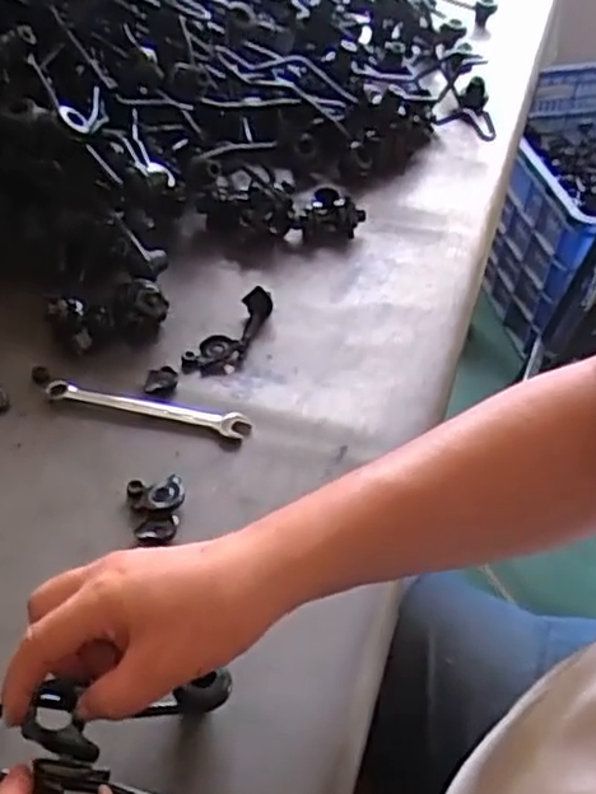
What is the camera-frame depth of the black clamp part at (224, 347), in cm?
69.1
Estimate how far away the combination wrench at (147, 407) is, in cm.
64.1
